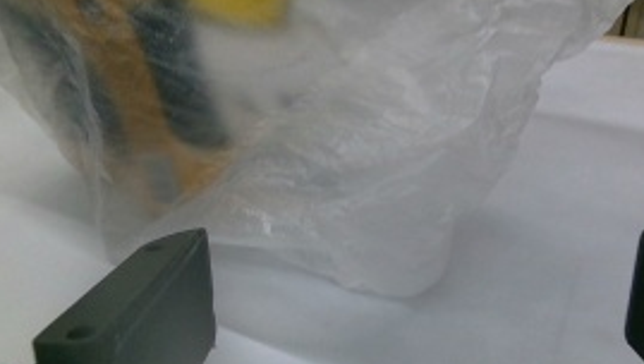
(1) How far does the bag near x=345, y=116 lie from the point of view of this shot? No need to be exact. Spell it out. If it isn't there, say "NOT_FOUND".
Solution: One hundred ninety-three millimetres
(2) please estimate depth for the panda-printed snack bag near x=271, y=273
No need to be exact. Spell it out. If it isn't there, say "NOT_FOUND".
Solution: NOT_FOUND
